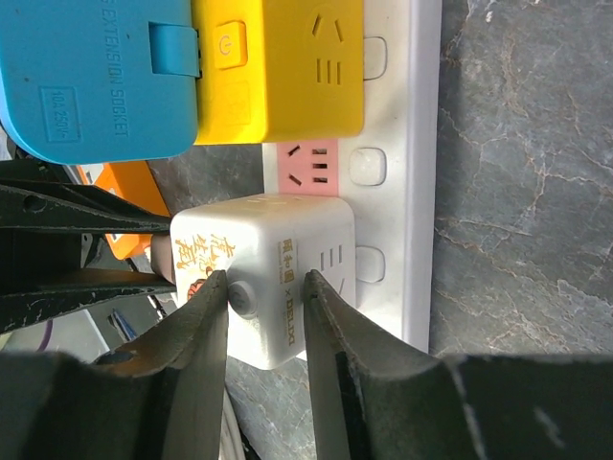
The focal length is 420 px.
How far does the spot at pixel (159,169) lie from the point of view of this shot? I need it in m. 0.307
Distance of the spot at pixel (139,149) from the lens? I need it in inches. 4.7
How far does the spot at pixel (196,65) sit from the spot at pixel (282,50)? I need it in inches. 1.1
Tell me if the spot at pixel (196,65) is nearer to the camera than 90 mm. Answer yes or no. no
